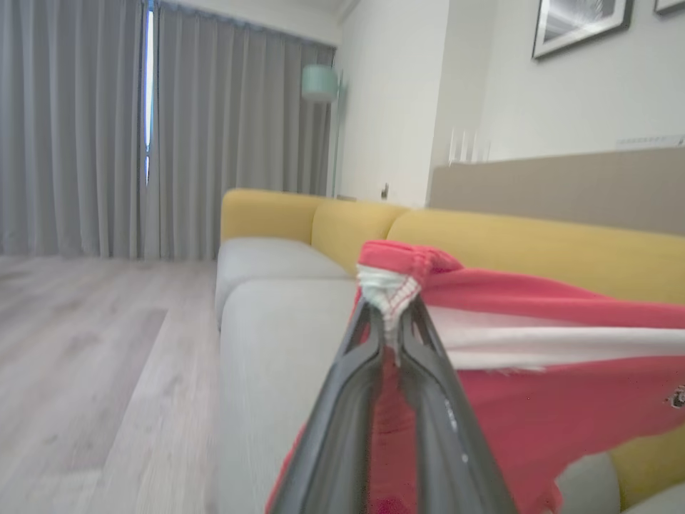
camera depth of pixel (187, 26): 290 centimeters
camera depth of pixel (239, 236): 249 centimeters
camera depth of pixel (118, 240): 299 centimeters
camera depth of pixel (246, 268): 151 centimeters
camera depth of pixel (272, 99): 318 centimeters
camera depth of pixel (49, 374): 122 centimeters
